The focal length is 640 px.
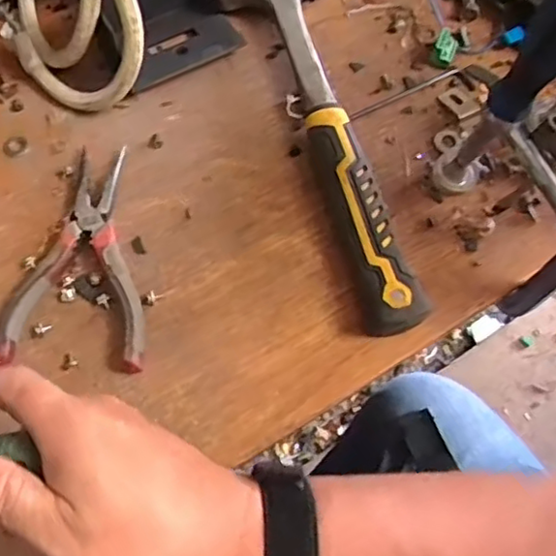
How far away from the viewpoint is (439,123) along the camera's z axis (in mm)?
447

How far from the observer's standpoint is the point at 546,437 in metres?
0.98

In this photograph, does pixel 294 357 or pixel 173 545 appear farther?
pixel 294 357

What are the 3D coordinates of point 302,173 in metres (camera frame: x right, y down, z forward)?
(0.016, -0.071, 0.429)

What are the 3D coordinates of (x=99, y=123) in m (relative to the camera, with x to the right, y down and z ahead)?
(-0.126, -0.109, 0.439)

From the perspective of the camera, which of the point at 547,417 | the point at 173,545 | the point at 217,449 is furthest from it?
the point at 547,417

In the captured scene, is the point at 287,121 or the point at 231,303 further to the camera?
the point at 287,121

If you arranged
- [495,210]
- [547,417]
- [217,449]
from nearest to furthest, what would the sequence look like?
[217,449] → [495,210] → [547,417]

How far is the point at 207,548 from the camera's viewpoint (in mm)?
252

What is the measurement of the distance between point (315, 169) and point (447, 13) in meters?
0.18

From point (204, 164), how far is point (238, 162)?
2.4 cm

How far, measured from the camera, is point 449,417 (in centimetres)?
58.6

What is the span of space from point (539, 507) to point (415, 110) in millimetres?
277

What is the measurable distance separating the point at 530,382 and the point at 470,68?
2.310 feet

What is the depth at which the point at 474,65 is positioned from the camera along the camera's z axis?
46.6 cm

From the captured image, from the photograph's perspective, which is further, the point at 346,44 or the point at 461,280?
the point at 346,44

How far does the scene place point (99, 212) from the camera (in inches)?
15.74

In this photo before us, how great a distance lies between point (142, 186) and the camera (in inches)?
16.71

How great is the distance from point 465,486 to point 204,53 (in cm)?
33.6

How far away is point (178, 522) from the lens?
0.821 feet

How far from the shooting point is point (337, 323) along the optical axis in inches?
15.24

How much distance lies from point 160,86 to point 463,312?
0.26 meters

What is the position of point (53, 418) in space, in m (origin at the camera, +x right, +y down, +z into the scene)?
(-0.092, 0.057, 0.262)
